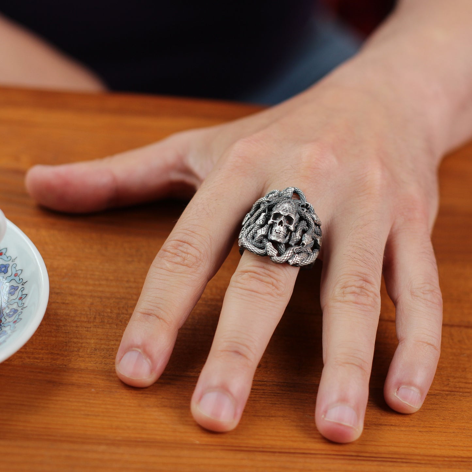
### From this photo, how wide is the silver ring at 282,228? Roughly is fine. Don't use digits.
three centimetres

